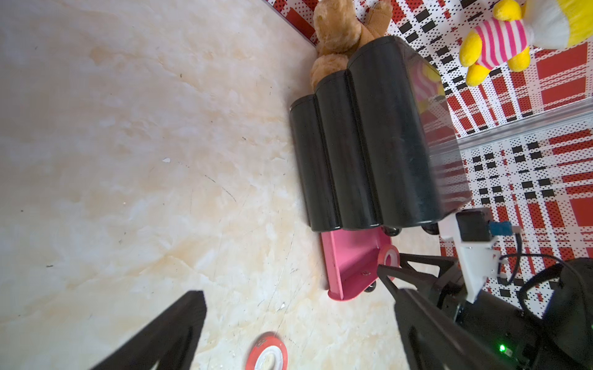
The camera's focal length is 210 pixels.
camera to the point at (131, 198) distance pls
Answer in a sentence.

The point at (131, 198) has a depth from the camera of 19.9 cm.

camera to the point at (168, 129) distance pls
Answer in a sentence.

Measured from the camera, the point at (168, 129) is 23.2 cm away.

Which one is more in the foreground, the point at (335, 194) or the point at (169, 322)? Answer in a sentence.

Of the point at (169, 322) and the point at (335, 194), the one nearer the lens is the point at (169, 322).

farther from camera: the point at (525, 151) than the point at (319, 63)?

Yep.

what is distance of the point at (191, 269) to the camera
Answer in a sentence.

The distance from the camera to the point at (191, 269) is 22.0 cm.

